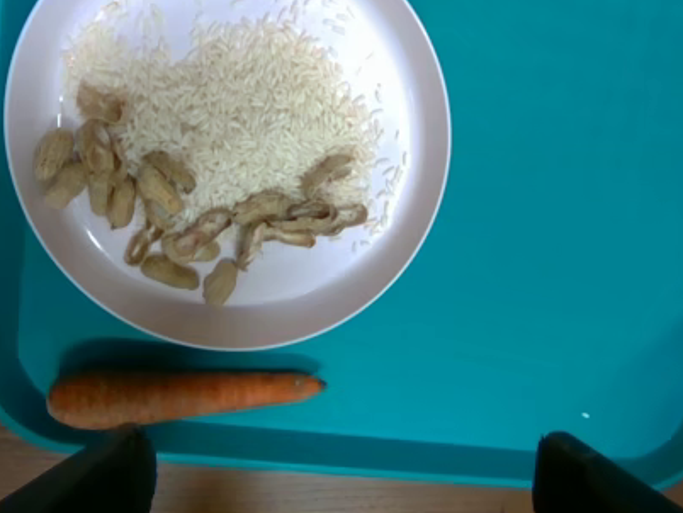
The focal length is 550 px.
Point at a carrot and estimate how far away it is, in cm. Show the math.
Position in the image: (97, 400)
Endpoints: (48, 400), (304, 400)
Apparent size = 304 - 48 = 256 px
True size ~ 11.9 cm
Depth = focal length * true size / apparent size = 550 * 11.9 / 256 = 25.6 cm
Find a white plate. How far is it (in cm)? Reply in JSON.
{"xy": [304, 289], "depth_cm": 27.4}
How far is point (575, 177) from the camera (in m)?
0.287
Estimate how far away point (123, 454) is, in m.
0.085
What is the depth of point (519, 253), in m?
0.293
